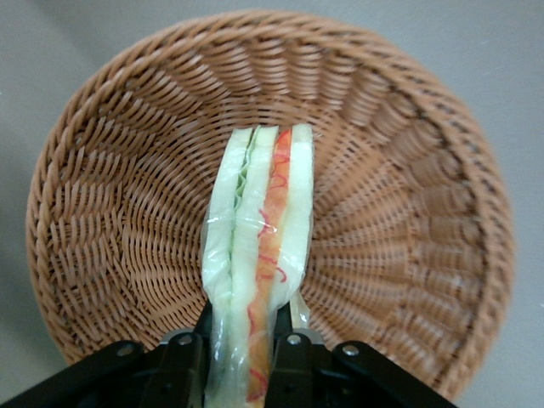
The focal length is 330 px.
1. At what distance from the camera does the sandwich located at x=259, y=254 appear (inches)?
5.7
2. Point x=451, y=355 from the sandwich located at x=259, y=254, distance (inches)?
5.9
3. I want the one farther from the camera, point x=325, y=358 or point x=119, y=76.
point x=119, y=76
4. Point x=194, y=365 is how far from the camera (inches)?
4.1
5. Give me the range from the camera to point x=203, y=46. Report lengths in inches.
6.9
